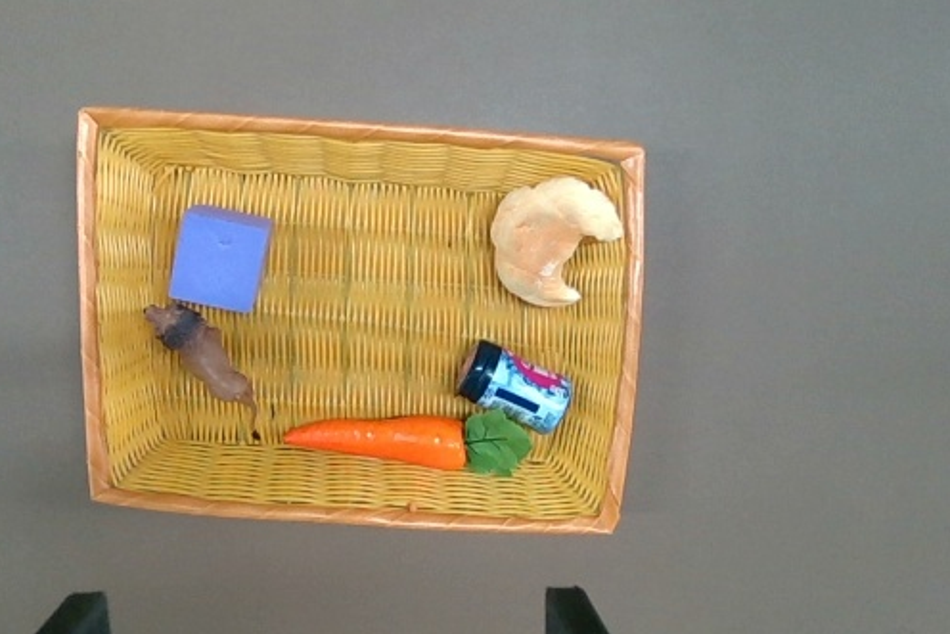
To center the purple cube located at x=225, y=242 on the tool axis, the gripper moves 93mm to the left and 80mm up.
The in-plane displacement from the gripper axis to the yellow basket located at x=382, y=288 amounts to 17mm to the right and 44mm up.
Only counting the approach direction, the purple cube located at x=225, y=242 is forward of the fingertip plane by 364mm.
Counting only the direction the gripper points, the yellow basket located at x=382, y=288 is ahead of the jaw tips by 425mm.
